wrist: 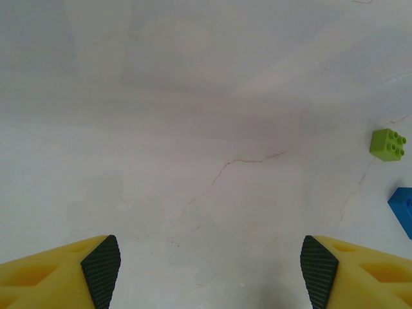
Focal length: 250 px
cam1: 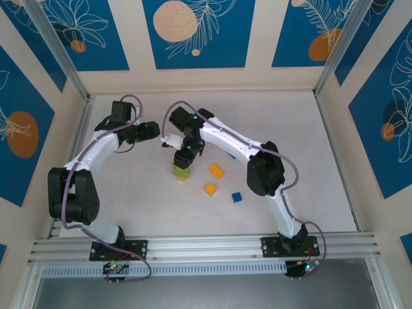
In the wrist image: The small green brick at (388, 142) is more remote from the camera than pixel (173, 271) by 0.093m.
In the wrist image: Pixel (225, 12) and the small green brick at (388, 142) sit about 0.248m from each other.
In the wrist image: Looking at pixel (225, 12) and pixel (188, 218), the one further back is pixel (225, 12).
